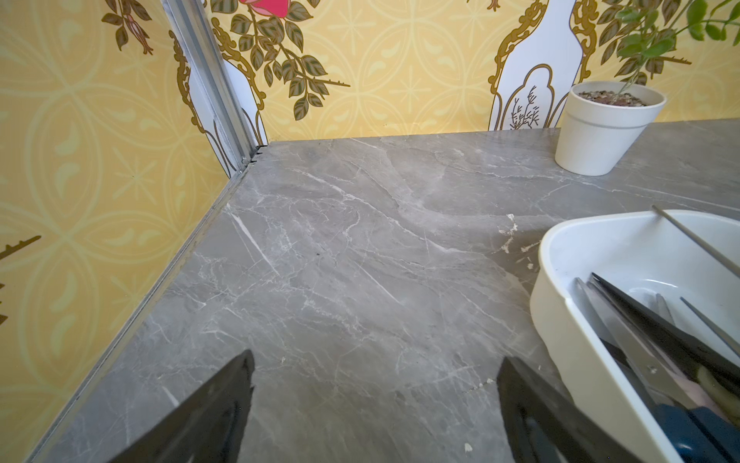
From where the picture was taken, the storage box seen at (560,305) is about 0.153m away.
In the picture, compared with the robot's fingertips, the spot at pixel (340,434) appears lower.
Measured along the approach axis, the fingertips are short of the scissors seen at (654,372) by 0.037m.
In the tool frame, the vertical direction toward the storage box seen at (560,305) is down.
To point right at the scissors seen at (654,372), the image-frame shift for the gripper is down.
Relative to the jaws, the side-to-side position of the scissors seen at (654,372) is 0.168m to the right.
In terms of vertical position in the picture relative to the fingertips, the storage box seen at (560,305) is further up.
